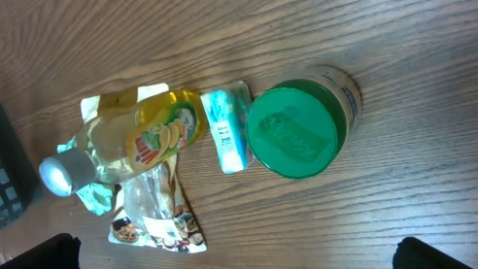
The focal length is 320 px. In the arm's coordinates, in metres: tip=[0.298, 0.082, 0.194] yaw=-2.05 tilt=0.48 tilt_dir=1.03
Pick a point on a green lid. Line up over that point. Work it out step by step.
Green lid: at (296, 126)
Where the gripper would land: (339, 122)
Offset right in the picture ≈ -0.025 m
Offset up in the picture ≈ -0.006 m
Picture right, in the arm's axes = (cos(yaw), sin(yaw)) = (cos(-2.05), sin(-2.05)) = (-0.461, -0.887)
Picture up, in the arm's axes = (-sin(yaw), cos(yaw)) = (0.887, -0.461)
Move = offset right · picture right + offset up · picture up = -0.025 · (-0.461, -0.887) + (-0.006) · (0.887, -0.461) = (0.006, 0.025) m
Goal = tip + move = (0.298, 0.082) + (0.006, 0.025) = (0.304, 0.107) m
Length of the move = √(0.006² + 0.025²) = 0.026 m
Lined up before the move (within 0.02 m)? 0.026 ≥ 0.02, so no
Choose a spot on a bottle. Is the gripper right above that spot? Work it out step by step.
Bottle: at (125, 141)
Where the gripper would land: (339, 122)
Offset right in the picture ≈ -0.159 m
Offset up in the picture ≈ -0.034 m
Picture right, in the arm's axes = (cos(yaw), sin(yaw)) = (cos(-2.05), sin(-2.05)) = (-0.461, -0.887)
Picture up, in the arm's axes = (-sin(yaw), cos(yaw)) = (0.887, -0.461)
Move = offset right · picture right + offset up · picture up = -0.159 · (-0.461, -0.887) + (-0.034) · (0.887, -0.461) = (0.043, 0.157) m
Goal = tip + move = (0.298, 0.082) + (0.043, 0.157) = (0.341, 0.239) m
Length of the move = √(0.043² + 0.157²) = 0.163 m
Lined up (within 0.02 m)? 0.163 ≥ 0.02, so no
